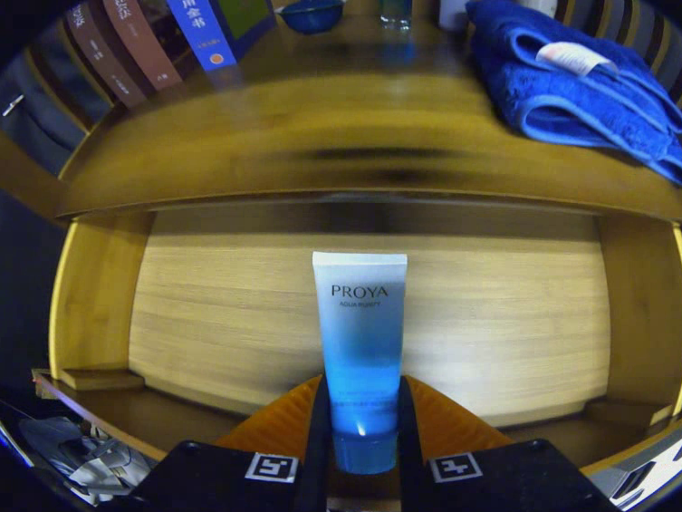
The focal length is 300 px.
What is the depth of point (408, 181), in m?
0.13
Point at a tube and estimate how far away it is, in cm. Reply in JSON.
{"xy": [358, 277], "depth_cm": 11.1}
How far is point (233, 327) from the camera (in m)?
0.22
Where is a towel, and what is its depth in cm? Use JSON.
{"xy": [555, 107], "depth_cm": 11.0}
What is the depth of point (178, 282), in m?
0.24
